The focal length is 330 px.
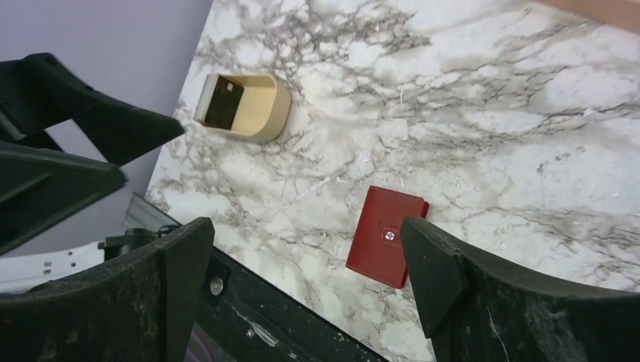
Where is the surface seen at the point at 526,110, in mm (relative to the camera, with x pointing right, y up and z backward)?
(211, 75, -335)

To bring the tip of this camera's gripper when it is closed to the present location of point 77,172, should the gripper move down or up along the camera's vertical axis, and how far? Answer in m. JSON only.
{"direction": "up", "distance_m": 0.024}

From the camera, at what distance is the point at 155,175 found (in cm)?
72.5

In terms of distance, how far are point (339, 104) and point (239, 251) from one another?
28.1 centimetres

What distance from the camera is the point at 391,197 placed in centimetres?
38.2

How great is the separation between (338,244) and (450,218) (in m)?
0.145

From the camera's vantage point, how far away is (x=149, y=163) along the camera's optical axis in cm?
76.3

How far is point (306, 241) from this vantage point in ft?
1.507

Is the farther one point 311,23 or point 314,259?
point 311,23

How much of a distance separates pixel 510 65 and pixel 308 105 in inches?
10.82

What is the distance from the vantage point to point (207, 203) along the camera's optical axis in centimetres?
59.9

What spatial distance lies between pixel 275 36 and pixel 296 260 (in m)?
0.395

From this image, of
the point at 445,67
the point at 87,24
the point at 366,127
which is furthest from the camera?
the point at 87,24

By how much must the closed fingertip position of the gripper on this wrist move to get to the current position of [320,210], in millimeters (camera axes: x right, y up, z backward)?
(4, -20, -306)

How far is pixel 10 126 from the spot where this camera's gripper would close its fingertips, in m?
0.219

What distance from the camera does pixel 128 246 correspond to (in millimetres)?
466

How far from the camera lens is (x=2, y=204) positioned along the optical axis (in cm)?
17.0

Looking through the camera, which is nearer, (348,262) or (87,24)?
(348,262)

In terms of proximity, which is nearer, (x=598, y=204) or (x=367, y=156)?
(x=598, y=204)

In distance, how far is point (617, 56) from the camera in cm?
30.1

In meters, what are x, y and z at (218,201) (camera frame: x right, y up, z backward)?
(-0.186, -0.033, -0.584)

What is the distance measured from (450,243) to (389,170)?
1.009ft

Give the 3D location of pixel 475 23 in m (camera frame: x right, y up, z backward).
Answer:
(0.180, 0.189, -0.383)

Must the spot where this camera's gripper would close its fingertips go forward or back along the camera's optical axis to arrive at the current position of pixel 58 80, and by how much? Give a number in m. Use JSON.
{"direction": "forward", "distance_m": 0.092}

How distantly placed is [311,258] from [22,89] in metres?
0.340

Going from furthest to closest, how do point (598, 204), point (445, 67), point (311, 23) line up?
1. point (311, 23)
2. point (445, 67)
3. point (598, 204)

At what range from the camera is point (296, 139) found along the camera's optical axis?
1.664 feet
